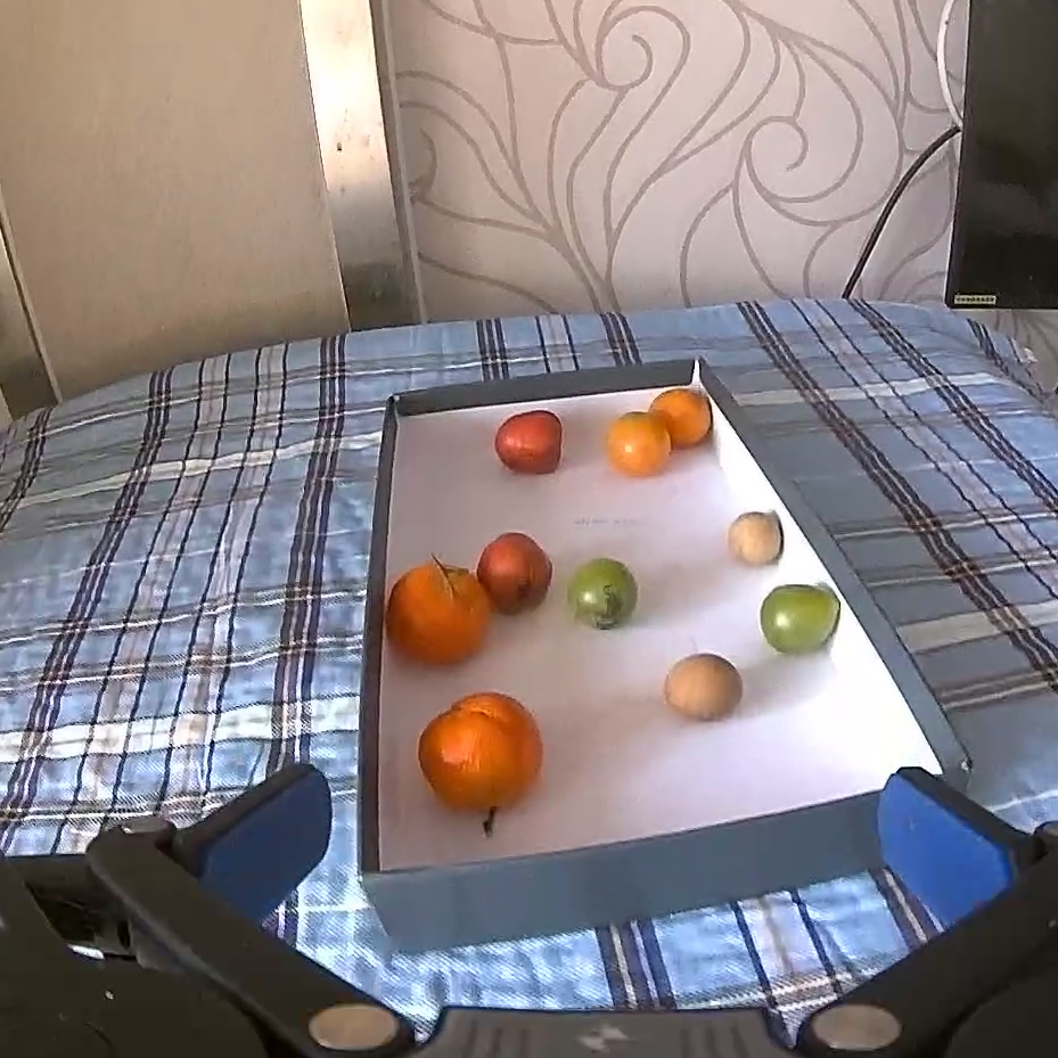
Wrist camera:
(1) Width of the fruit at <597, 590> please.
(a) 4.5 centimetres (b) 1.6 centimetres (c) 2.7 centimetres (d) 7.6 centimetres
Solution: c
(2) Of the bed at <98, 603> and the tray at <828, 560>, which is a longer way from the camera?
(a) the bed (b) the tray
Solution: a
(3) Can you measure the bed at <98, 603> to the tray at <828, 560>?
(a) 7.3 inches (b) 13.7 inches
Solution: b
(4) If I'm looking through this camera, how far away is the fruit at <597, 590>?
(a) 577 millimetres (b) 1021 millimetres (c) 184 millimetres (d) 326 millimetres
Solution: d
